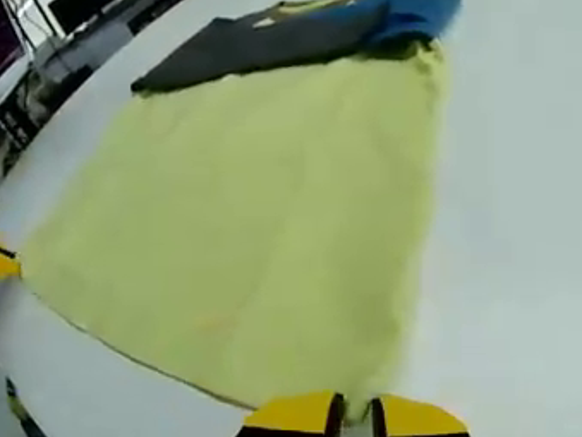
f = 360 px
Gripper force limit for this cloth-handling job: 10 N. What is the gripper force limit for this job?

10 N

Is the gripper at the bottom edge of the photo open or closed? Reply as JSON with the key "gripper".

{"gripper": "closed"}

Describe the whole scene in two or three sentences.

A large yellow-green cloth is spread out on a white surface, with dark grey and blue fabric at its far end. Yellow and black gripper tips are at the bottom edge, right by the cloth's near edge, and another yellow tip shows at the left edge. Some dark, cluttered items are visible in the background at the upper left.

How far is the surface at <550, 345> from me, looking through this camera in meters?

0.104

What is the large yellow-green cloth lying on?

A white table surface

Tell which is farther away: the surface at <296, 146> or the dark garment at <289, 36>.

dark garment at <289, 36>

